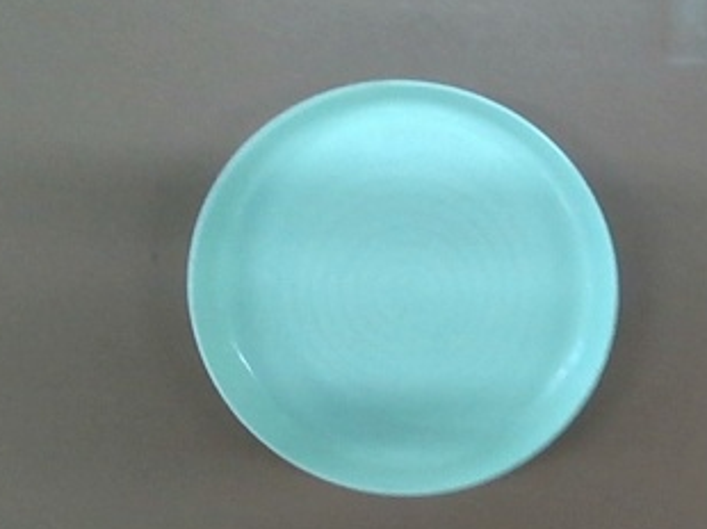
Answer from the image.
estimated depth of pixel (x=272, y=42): 38.3 cm.
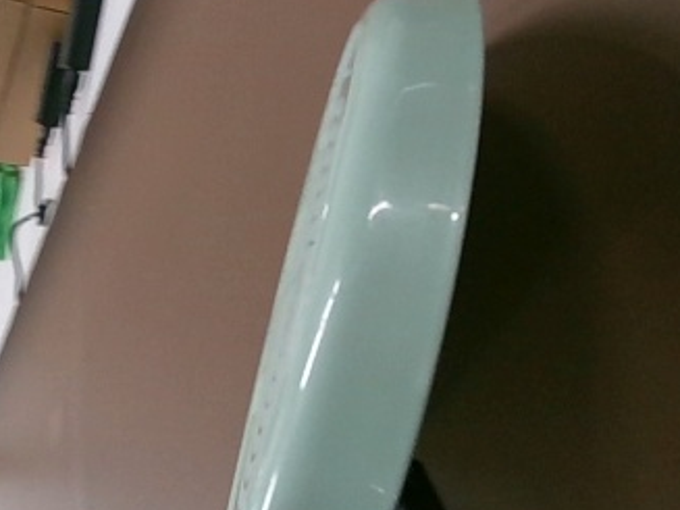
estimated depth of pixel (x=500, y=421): 22.9 cm.
